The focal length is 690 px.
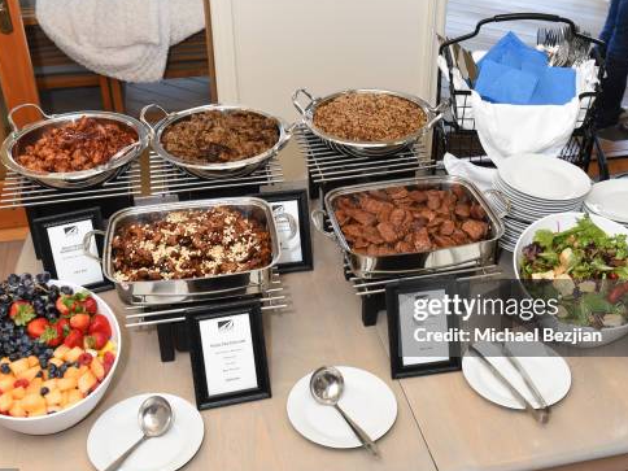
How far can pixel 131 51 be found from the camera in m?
3.00

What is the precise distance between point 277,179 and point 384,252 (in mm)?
345

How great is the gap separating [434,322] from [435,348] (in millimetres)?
47

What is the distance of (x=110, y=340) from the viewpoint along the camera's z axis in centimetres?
114

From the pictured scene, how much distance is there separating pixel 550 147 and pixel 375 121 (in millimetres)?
397

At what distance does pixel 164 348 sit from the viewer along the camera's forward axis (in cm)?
118

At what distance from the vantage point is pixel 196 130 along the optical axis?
1.46 meters

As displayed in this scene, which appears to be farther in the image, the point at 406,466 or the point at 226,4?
the point at 226,4

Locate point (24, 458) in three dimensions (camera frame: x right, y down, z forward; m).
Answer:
(-0.43, 0.33, 1.03)

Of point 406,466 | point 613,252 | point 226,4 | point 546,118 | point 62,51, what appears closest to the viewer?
point 406,466

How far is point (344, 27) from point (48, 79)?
142 centimetres

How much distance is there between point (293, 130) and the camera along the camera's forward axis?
1475mm

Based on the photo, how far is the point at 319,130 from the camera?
1.44 metres

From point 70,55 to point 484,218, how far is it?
2.29m

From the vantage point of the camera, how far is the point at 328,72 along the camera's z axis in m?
2.45

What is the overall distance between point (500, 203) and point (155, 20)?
2.06 metres

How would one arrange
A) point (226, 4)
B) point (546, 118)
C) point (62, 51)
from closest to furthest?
point (546, 118) < point (226, 4) < point (62, 51)

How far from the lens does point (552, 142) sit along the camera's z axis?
1496mm

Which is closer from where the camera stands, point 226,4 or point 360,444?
point 360,444

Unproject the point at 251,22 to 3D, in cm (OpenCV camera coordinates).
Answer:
(-21, -71, 230)

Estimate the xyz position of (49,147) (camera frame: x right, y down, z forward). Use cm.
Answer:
(-54, -18, 141)

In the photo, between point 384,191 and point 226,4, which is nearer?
point 384,191

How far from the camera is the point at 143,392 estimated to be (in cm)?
114
